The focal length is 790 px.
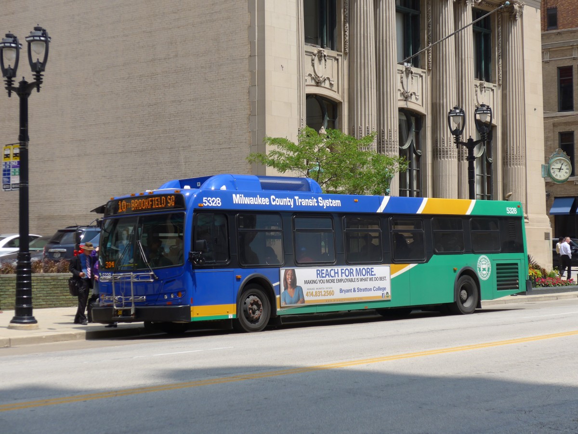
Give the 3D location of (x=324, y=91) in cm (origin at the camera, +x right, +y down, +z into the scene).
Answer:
(140, -490, 3073)

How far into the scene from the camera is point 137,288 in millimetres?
15586

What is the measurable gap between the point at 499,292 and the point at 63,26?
2167 centimetres

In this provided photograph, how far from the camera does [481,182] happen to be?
39969 mm

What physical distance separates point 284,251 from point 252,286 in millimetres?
1107

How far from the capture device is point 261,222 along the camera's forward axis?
16.6 meters

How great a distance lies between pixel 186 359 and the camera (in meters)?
11.6

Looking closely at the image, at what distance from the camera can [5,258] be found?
2473cm

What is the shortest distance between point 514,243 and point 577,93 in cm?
3961

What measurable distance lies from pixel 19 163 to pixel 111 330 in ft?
13.0

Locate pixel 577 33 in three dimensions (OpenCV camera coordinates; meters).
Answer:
(21.16, -13.41, 57.72)

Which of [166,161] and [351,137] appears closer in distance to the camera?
[351,137]

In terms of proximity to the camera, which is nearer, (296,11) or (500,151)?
(296,11)

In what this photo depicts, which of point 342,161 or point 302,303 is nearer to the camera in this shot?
point 302,303

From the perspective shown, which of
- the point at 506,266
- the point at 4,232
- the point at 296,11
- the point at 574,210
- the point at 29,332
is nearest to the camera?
the point at 29,332

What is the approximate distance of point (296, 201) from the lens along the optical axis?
1730cm

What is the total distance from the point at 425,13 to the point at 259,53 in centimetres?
1149

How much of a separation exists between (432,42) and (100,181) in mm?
16180

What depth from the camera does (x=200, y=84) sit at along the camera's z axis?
1153 inches

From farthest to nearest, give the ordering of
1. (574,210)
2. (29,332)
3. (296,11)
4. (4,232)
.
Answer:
(574,210) > (4,232) > (296,11) > (29,332)

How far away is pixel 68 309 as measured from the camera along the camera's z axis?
21.6 meters

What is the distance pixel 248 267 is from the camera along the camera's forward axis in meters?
16.2

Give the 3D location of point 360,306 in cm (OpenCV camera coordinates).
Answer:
(167, 209, 1838)
